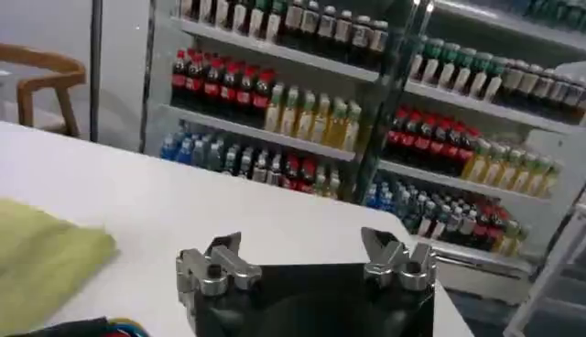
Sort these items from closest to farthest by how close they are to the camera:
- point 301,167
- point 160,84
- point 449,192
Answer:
point 301,167
point 449,192
point 160,84

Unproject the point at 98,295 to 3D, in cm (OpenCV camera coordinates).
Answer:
(-20.4, 12.4, 30.8)

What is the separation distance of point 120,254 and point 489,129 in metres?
1.885

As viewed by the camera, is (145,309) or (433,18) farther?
(433,18)

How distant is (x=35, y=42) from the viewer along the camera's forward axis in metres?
1.820

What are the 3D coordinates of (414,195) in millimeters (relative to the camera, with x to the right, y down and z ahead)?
(582, 104, 1496)

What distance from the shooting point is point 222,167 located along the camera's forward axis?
4.746 feet

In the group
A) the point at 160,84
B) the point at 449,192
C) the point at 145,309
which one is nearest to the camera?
the point at 145,309

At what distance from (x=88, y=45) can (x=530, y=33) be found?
90.31 inches

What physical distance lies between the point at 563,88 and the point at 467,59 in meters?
0.452

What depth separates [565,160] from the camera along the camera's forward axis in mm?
1698

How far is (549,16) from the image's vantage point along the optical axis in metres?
1.238

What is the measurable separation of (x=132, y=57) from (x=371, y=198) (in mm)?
1623

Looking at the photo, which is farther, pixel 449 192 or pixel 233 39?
pixel 449 192

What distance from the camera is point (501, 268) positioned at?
148.9 centimetres

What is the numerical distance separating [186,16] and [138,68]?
771 millimetres

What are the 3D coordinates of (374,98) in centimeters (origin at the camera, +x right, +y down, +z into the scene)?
(33.4, -32.7, 130.4)

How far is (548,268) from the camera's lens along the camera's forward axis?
1.364 metres

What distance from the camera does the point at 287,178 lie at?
142.7cm

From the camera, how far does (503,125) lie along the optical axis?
5.526ft

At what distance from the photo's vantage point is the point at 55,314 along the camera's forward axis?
0.915 ft

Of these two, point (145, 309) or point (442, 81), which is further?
point (442, 81)

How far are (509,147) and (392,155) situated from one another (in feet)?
1.907
